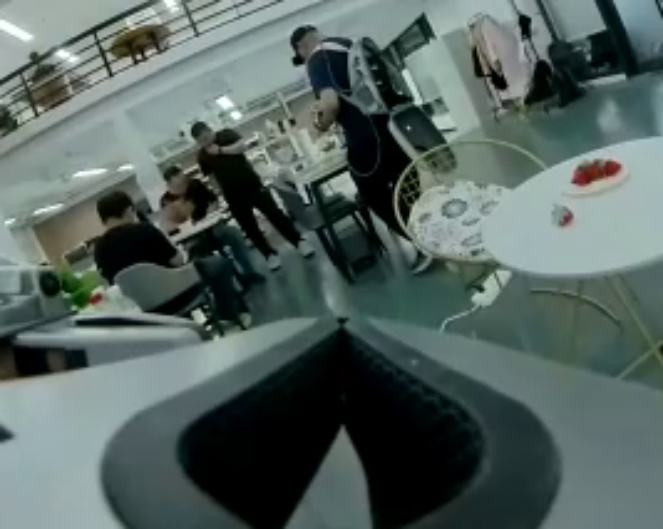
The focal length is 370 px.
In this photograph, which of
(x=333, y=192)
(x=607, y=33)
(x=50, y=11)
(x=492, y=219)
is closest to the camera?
(x=492, y=219)

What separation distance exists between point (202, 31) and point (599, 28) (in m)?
5.23

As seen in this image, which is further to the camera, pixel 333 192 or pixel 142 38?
pixel 142 38

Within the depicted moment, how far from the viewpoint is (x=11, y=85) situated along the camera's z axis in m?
4.07

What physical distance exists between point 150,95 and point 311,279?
3412mm

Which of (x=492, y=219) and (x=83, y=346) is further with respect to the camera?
(x=492, y=219)

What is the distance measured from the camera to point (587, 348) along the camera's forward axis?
1147 mm

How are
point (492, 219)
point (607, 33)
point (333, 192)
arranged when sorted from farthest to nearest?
point (607, 33)
point (333, 192)
point (492, 219)

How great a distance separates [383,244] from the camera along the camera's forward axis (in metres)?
2.86

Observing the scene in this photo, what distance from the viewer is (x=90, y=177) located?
15.144 feet

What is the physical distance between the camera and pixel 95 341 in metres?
0.21

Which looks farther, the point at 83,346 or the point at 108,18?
the point at 108,18

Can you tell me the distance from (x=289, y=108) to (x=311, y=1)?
1549 millimetres

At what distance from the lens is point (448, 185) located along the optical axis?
1321 mm

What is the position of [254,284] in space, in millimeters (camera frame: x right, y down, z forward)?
(-715, 198, 3591)

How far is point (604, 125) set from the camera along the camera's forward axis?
2789mm

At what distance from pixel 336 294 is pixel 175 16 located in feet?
14.65

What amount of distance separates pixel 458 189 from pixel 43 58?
5.79 meters

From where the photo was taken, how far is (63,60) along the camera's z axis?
4088 millimetres

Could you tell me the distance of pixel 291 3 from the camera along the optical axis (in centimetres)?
420.7

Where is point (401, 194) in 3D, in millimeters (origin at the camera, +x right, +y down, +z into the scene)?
(248, -241, 1314)

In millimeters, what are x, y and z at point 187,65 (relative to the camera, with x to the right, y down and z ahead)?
(-1975, -2509, 4315)

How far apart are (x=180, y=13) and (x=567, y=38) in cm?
541.1
